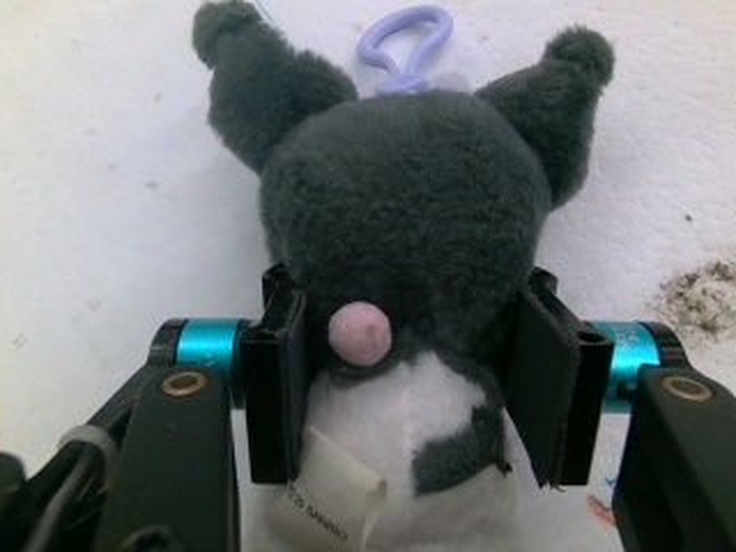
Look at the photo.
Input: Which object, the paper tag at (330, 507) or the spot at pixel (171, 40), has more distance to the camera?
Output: The spot at pixel (171, 40).
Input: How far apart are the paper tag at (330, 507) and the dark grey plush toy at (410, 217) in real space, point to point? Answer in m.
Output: About 0.046 metres.
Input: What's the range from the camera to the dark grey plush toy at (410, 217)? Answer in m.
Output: About 0.077 metres.
